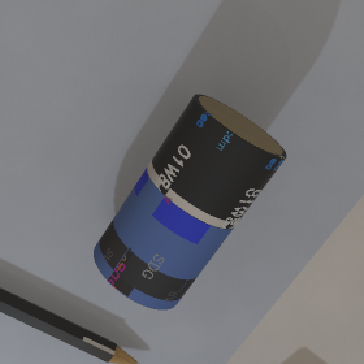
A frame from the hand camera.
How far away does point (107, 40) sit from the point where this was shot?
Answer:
19 centimeters
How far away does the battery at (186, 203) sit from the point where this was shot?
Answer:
18 centimeters
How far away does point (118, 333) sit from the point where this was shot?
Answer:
24 centimeters
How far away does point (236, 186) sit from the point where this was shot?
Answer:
18 centimeters
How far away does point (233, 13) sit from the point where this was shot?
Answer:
19 centimeters
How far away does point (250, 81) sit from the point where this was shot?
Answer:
20 centimeters
